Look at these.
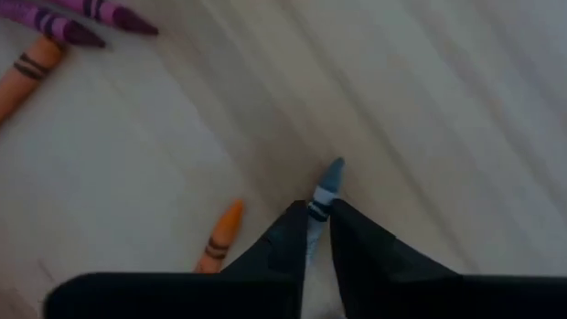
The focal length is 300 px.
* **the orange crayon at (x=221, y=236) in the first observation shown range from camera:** 12 cm
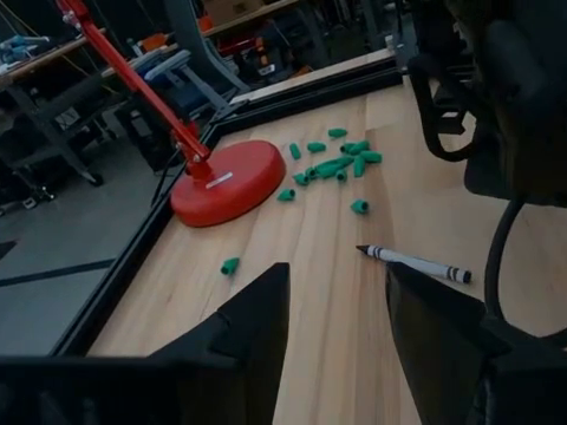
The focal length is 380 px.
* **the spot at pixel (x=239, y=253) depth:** 38 cm
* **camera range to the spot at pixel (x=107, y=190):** 316 cm
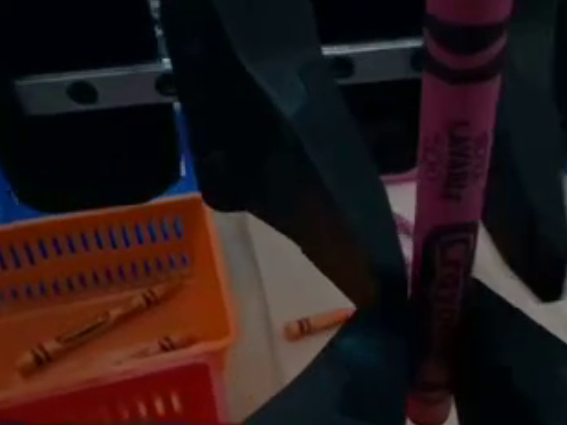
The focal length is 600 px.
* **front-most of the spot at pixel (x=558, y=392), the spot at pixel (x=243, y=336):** The spot at pixel (x=558, y=392)
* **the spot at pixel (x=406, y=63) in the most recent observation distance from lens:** 15 cm
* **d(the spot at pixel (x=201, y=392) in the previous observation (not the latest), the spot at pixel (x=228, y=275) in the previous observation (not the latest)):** 32 cm
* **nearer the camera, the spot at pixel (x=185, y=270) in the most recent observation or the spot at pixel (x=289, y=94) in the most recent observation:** The spot at pixel (x=289, y=94) in the most recent observation
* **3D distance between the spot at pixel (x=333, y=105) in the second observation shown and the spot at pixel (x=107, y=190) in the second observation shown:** 298 cm
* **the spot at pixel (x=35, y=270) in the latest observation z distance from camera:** 34 cm
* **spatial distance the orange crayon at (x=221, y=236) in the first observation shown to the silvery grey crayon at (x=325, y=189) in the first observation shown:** 4 cm
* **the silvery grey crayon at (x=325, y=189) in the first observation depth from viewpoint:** 11 cm
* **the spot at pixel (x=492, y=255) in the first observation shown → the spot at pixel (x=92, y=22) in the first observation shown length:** 18 cm
